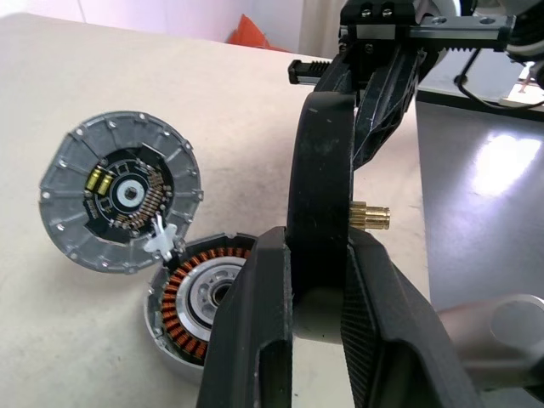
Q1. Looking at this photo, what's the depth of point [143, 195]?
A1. Maybe 19.3 cm.

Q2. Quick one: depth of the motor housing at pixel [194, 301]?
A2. I'd estimate 19.2 cm.

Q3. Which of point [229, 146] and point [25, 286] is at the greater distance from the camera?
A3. point [229, 146]

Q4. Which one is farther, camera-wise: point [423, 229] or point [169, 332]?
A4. I'd go with point [423, 229].

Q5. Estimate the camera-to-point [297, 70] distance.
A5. 19.4 cm, roughly.

